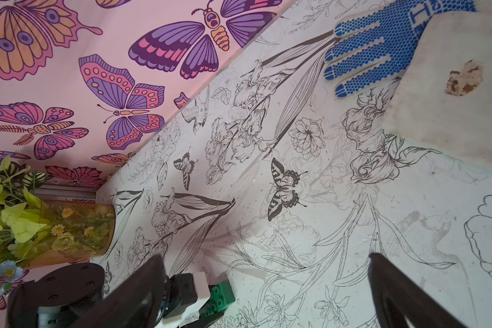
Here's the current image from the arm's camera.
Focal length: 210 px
Does the green brick @ column 221, row 293 fall inside a 20 inches radius around the gripper's fingertips? Write 1 for yes and 0 for no.
=> 1
To put the green brick @ column 221, row 293 where the blue dotted glove @ column 391, row 41 is, should it go right or left in the photo?
=> right
To bring the blue dotted glove @ column 391, row 41 over to the green brick @ column 221, row 293, does the robot need to move it down or up in the image?
=> down
